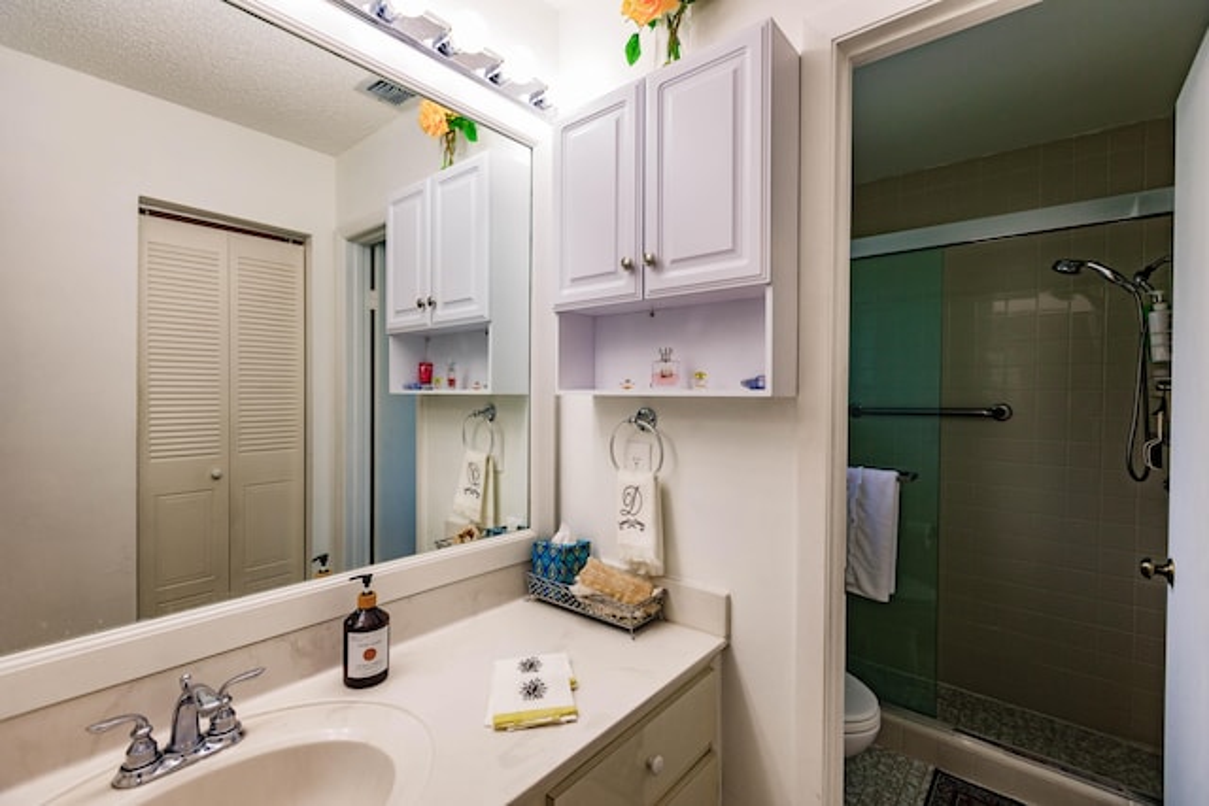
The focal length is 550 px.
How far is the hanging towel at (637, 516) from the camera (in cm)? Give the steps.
Endpoints: (649, 471), (651, 575)
Physical size ≈ 25.6 cm
Size in pixels = √((651 - 649)² + (575 - 471)²) = 104 px
Distance = focal length · physical size / size in pixels = 550 · 25.6 / 104 = 135.4 cm
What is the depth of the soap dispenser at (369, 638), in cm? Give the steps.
Endpoints: (367, 573), (366, 688)
Physical size ≈ 21.3 cm
Size in pixels = √((367 - 366)² + (688 - 573)²) = 115 px
Distance = focal length · physical size / size in pixels = 550 · 21.3 / 115 = 101.9 cm
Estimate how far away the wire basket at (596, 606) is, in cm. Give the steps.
Endpoints: (529, 596), (664, 611)
Physical size ≈ 32.3 cm
Size in pixels = √((664 - 529)² + (611 - 596)²) = 136 px
Distance = focal length · physical size / size in pixels = 550 · 32.3 / 136 = 130.6 cm
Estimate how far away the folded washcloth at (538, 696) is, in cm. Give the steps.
Endpoints: (487, 712), (579, 712)
Physical size ≈ 16.3 cm
Size in pixels = 579 - 487 = 92 px
Distance = focal length · physical size / size in pixels = 550 · 16.3 / 92 = 97.4 cm
